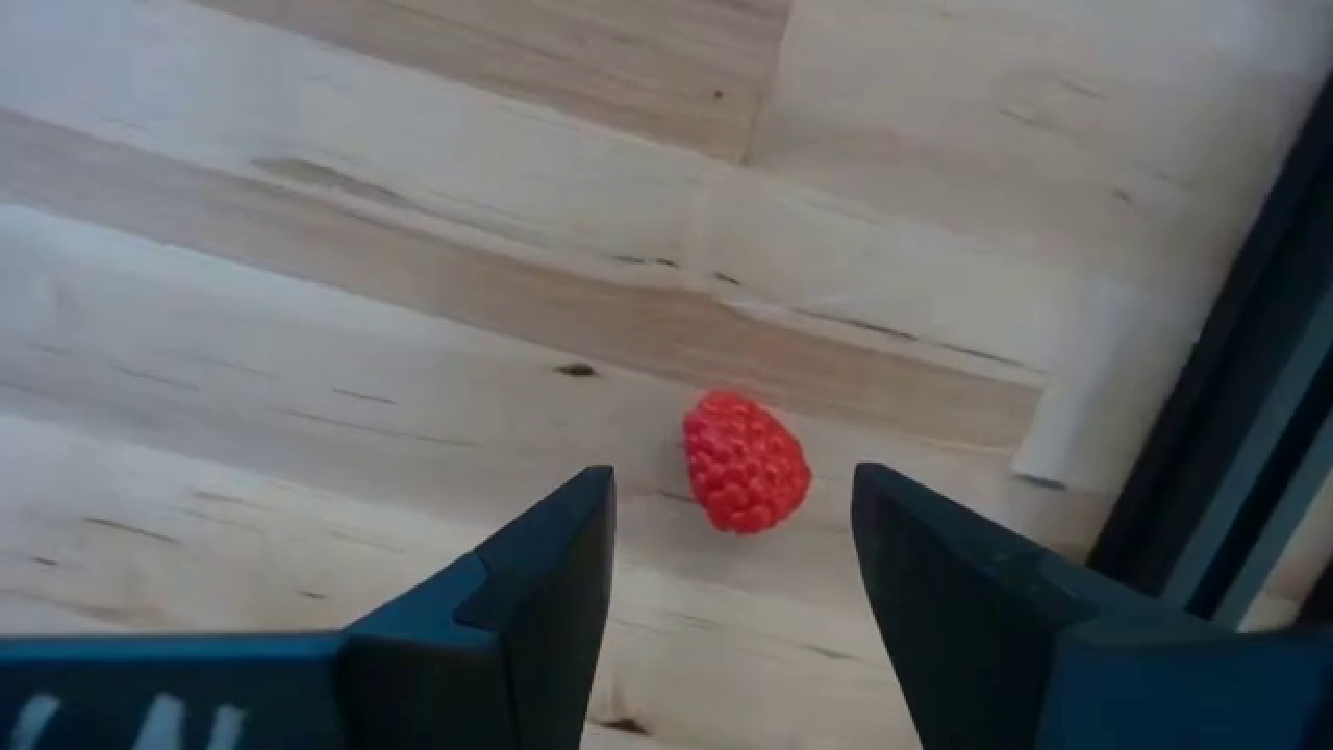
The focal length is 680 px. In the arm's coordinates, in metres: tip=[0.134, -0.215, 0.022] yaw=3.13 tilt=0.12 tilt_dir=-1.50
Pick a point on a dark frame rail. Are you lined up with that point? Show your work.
Dark frame rail: pixel (1229, 440)
Where the gripper would land: (738, 456)
Error right in the picture ~ 0.100 m
Error up in the picture ~ -0.001 m
Picture right, in the arm's axes = (cos(yaw), sin(yaw)) = (cos(3.13), sin(3.13)) = (-1.000, 0.012)
Picture up, in the arm's axes = (-sin(yaw), cos(yaw)) = (-0.012, -1.000)
Move = error right * picture right + error up * picture up = 0.100 * (-1.000, 0.012) + (-0.001) * (-0.012, -1.000) = (-0.100, 0.002) m
Goal = tip + move = (0.134, -0.215) + (-0.100, 0.002) = (0.034, -0.213) m
Distance to move = sqrt((-0.100)**2 + 0.002**2) = 0.100 m
Lined up (within 0.02 m)? 0.100 >= 0.02, so no
